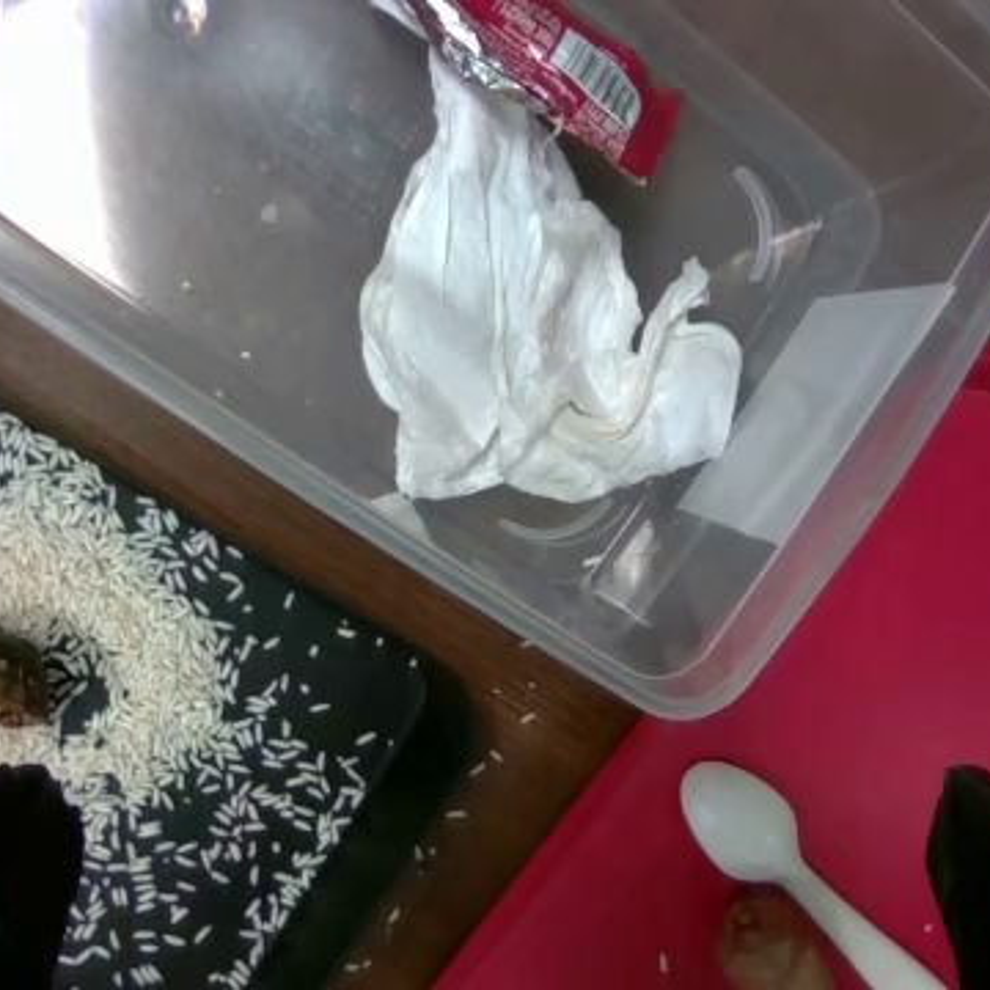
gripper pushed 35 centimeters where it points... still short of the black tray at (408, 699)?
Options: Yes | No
No
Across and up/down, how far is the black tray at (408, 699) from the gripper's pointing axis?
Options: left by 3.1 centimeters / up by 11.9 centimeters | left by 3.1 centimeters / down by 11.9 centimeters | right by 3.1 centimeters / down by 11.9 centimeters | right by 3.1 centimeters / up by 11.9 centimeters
left by 3.1 centimeters / down by 11.9 centimeters
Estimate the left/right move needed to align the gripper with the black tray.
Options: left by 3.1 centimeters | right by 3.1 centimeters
left by 3.1 centimeters
